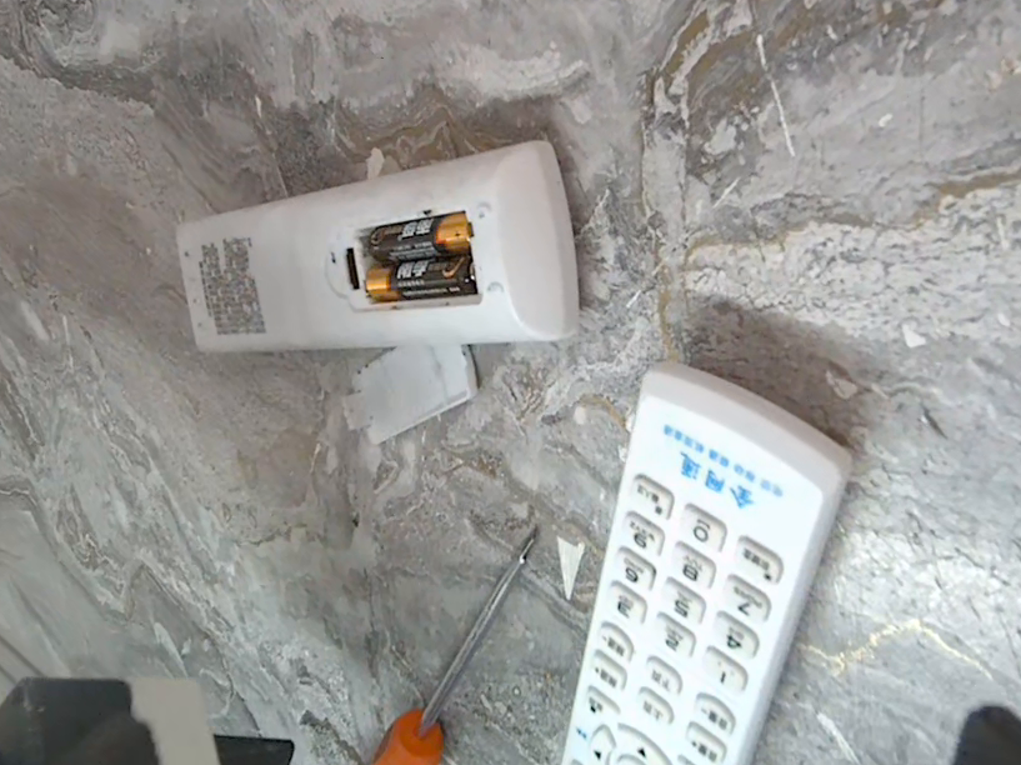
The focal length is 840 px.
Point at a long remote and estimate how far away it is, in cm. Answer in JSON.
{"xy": [691, 690], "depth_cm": 20.8}
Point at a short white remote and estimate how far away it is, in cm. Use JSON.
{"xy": [379, 273], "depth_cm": 25.1}
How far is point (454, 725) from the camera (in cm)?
30.4
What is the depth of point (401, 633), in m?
0.313
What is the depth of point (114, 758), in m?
0.085
